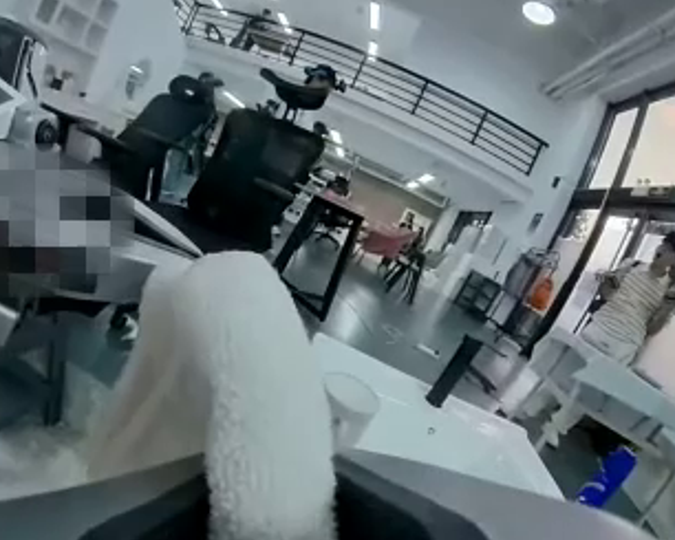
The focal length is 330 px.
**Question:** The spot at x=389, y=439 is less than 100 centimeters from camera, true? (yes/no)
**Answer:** Yes.

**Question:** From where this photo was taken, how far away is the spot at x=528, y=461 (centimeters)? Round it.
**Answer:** Roughly 76 centimeters from the viewpoint.

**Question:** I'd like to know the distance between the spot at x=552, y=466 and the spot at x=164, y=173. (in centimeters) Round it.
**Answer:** approx 341 centimeters

